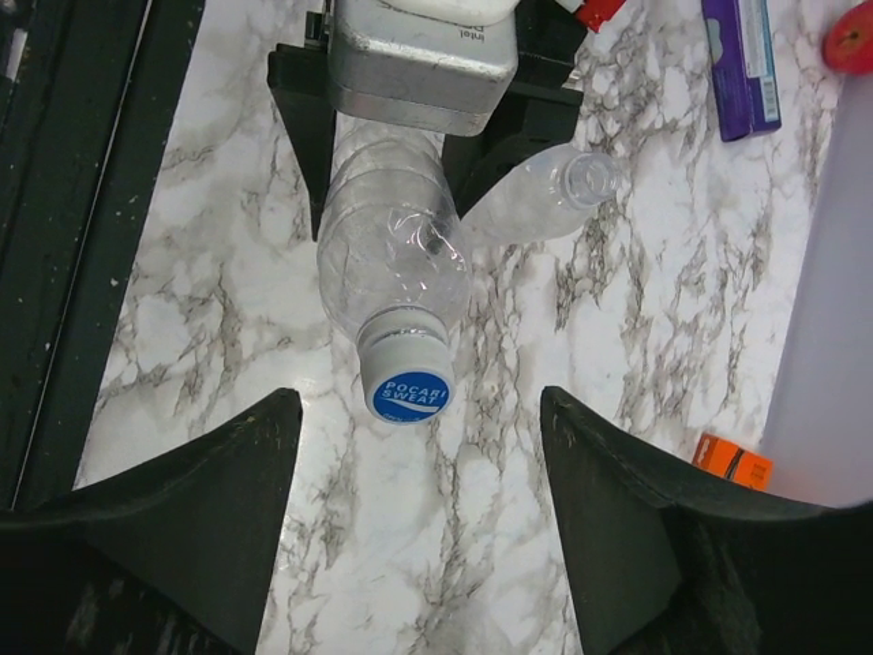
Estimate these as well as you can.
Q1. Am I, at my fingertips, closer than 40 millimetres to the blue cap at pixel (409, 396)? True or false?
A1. True

